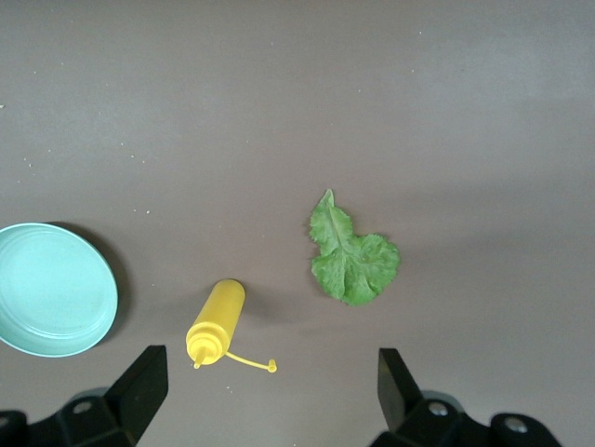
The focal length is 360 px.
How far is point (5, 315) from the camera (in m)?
0.514
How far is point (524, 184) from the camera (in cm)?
50.1
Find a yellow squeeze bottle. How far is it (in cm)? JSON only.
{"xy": [209, 335], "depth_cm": 38.0}
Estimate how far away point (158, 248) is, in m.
0.508
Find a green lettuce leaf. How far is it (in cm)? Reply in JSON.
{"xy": [354, 267], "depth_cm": 50.9}
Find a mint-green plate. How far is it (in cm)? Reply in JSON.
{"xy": [59, 292], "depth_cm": 51.4}
